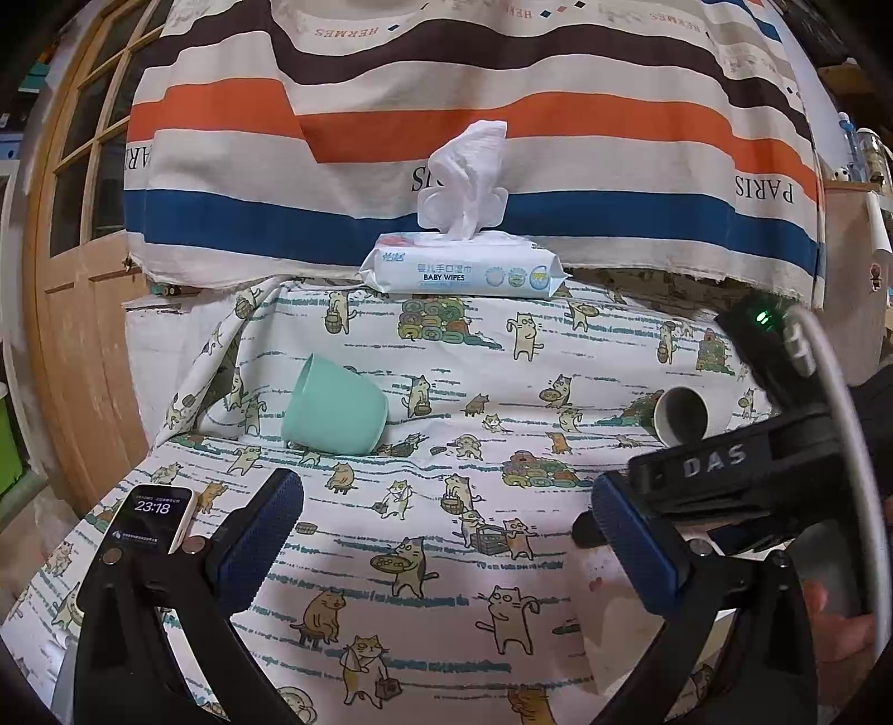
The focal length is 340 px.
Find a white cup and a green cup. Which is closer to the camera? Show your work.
White cup: at (686, 414), depth ≈ 38.5 cm
Green cup: at (336, 411), depth ≈ 30.9 cm
Depths: 30.9 < 38.5
Closer to the camera: green cup
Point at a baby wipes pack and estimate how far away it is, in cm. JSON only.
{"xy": [454, 260], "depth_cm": 32.9}
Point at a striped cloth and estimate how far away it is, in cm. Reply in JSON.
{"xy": [283, 131], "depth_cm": 26.4}
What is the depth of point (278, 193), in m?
0.303
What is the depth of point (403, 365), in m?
0.377
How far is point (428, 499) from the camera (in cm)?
27.1
